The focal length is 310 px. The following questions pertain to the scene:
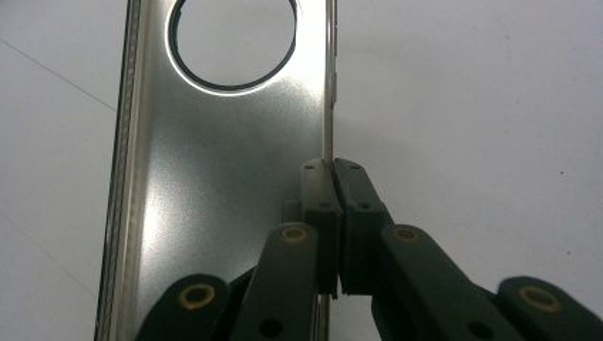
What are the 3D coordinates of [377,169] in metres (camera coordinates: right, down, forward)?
(0.044, 0.000, 0.178)

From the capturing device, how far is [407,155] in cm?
17.9

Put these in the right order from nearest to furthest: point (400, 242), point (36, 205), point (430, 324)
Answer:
point (430, 324) < point (400, 242) < point (36, 205)

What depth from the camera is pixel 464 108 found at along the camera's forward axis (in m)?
0.186

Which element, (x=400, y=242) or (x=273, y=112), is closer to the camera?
(x=400, y=242)

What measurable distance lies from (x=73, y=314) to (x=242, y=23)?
8.49 inches

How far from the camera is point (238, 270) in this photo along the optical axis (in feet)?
0.324

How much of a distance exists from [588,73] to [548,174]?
7.6 cm

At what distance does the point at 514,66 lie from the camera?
194mm

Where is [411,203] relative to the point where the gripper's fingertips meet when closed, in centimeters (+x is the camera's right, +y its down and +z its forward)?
(5.1, 1.2, 5.6)

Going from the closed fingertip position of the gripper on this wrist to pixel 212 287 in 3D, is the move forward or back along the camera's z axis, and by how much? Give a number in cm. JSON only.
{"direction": "back", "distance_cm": 5.6}

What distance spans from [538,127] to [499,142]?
2.5 centimetres

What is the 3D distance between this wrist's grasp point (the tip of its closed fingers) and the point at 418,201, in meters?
0.079

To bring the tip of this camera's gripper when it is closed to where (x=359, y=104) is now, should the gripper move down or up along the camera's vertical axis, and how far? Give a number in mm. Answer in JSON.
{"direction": "up", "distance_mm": 48}

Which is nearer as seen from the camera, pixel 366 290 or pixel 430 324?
pixel 430 324

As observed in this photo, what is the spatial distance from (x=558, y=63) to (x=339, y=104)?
0.138 m

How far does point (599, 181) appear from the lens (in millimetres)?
162

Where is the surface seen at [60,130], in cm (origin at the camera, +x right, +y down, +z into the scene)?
(-16.7, -2.8, 21.3)

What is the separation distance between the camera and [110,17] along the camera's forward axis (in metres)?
0.250

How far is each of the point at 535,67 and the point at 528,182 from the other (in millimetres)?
79

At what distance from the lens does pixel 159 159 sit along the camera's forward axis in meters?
0.107

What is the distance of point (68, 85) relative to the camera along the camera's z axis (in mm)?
228

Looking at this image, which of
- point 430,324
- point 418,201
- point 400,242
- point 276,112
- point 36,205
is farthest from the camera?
point 36,205

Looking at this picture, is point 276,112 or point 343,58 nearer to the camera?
point 276,112

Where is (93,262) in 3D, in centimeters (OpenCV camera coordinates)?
(-11.9, 5.3, 17.6)

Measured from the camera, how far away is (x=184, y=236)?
10.2cm

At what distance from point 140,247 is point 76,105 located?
175 mm
